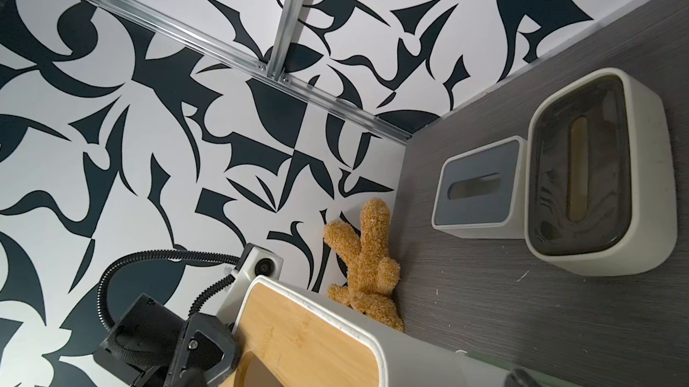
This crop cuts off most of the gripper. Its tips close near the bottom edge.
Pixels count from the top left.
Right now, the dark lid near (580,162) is 364 mm from the gripper tips.
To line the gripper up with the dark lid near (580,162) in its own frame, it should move 235 mm to the right and 42 mm down.
